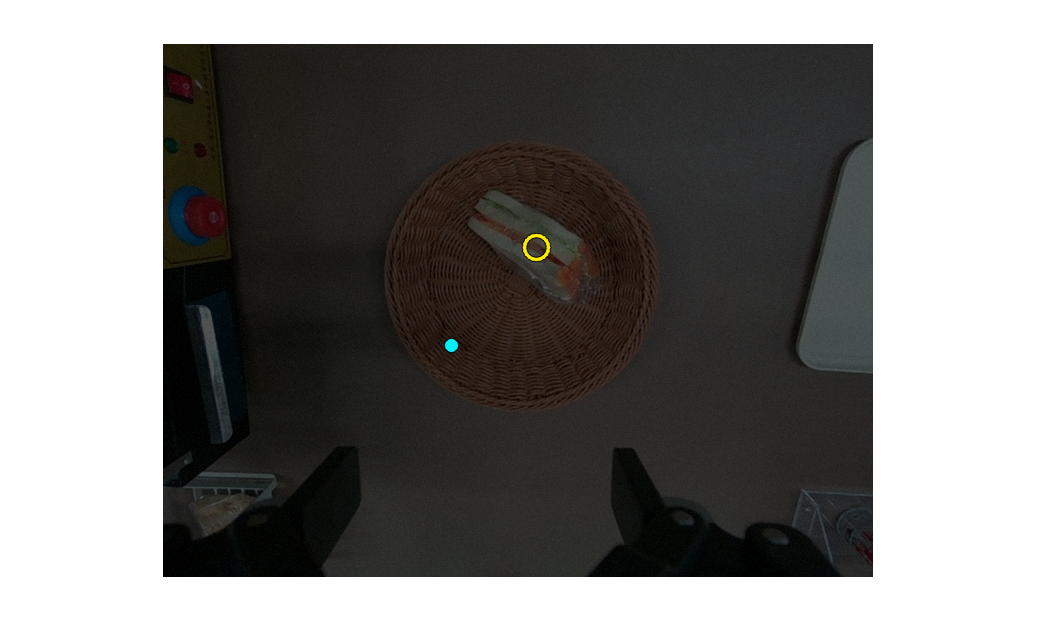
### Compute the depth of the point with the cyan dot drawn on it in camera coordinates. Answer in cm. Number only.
52.4

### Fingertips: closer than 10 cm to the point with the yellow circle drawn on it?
nope

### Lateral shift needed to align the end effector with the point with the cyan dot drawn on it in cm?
left 7.0

